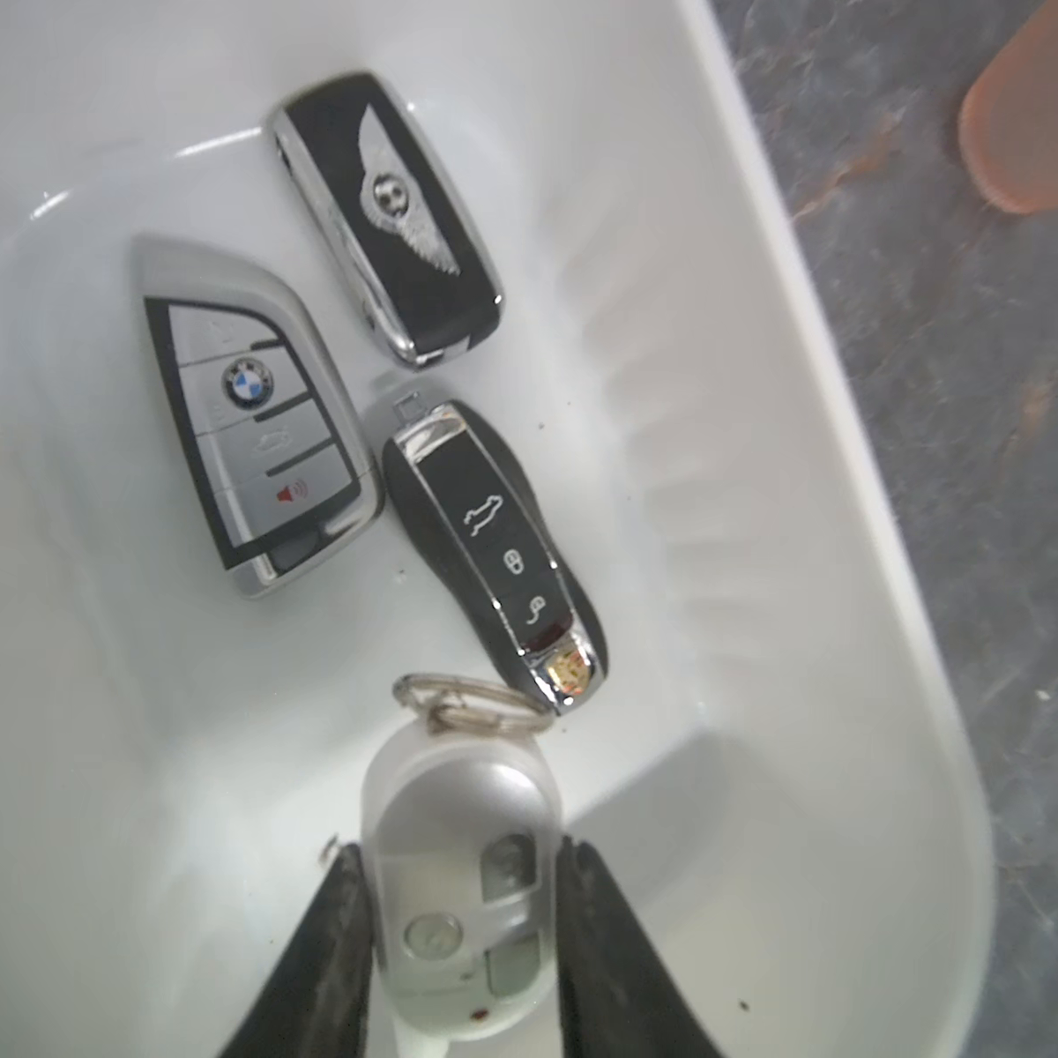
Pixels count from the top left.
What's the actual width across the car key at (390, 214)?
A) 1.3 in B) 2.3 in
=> A
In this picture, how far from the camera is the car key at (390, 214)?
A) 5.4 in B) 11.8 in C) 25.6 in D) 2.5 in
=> A
